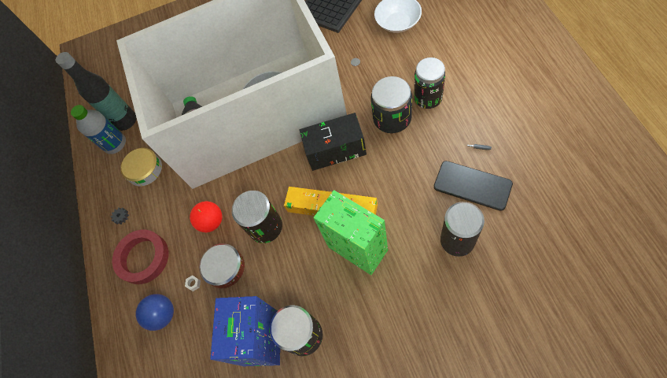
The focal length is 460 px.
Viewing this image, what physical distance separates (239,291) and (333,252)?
20.3 centimetres

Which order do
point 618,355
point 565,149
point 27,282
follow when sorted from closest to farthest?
1. point 618,355
2. point 27,282
3. point 565,149

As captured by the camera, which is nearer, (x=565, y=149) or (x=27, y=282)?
(x=27, y=282)

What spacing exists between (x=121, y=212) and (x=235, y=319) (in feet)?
1.488

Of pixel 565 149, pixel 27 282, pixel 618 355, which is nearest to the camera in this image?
pixel 618 355

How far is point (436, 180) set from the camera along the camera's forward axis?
0.954 m

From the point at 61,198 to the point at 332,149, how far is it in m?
0.647

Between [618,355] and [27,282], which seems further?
[27,282]

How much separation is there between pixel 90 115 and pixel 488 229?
2.860 feet

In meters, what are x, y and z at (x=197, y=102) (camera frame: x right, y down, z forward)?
(-0.330, -0.209, 1.131)

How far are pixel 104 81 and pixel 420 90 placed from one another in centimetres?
68.9

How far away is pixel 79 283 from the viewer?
3.331 ft

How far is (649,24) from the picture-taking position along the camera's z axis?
208.4 cm

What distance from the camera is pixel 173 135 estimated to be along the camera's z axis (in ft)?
2.828

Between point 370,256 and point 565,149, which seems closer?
point 370,256

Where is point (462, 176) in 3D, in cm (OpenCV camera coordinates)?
(26.3, -2.5, 94.9)

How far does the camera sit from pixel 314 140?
37.80 inches

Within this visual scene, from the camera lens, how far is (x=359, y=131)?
954mm

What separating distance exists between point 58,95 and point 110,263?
550 mm

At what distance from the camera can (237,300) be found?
74.6cm

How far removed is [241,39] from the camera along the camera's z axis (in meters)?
1.056

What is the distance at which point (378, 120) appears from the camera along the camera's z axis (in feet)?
3.255

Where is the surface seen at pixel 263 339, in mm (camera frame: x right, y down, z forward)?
(-116, 246, 764)
